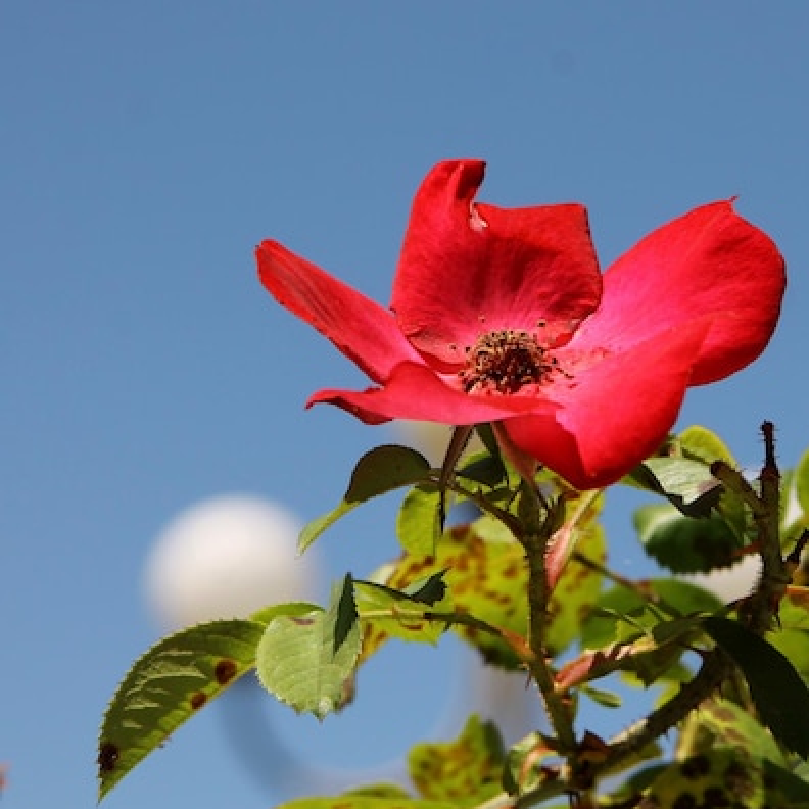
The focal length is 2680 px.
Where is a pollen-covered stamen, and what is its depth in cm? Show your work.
Location: (507, 362)
Edge pixels: (458, 374), (554, 358)
Size in pixels = √((554 − 458)² + (374 − 358)²) = 97 px
True size ≈ 1.4 cm
Distance from the camera = focal length × true size / size in pixels = 2680 × 1.4 / 97 = 38.7 cm
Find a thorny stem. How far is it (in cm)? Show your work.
Location: (542, 615)
Edge pixels: (526, 479), (564, 754)
Size in pixels = √((564 − 526)² + (754 − 479)²) = 278 px
True size ≈ 3.8 cm
Distance from the camera = focal length × true size / size in pixels = 2680 × 3.8 / 278 = 36.6 cm
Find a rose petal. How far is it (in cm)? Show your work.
Location: (430, 401)
Edge pixels: (313, 395), (554, 407)
Size in pixels = √((554 − 313)² + (407 − 395)²) = 241 px
True size ≈ 3.0 cm
Distance from the camera = focal length × true size / size in pixels = 2680 × 3.0 / 241 = 33.4 cm
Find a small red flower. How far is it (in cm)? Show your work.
Location: (544, 321)
Edge pixels: (278, 301), (773, 325)
Size in pixels = √((773 − 278)² + (325 − 301)²) = 496 px
True size ≈ 6.8 cm
Distance from the camera = focal length × true size / size in pixels = 2680 × 6.8 / 496 = 36.7 cm
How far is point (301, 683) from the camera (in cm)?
35.4
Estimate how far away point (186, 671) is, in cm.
39.0
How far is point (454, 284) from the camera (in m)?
0.379
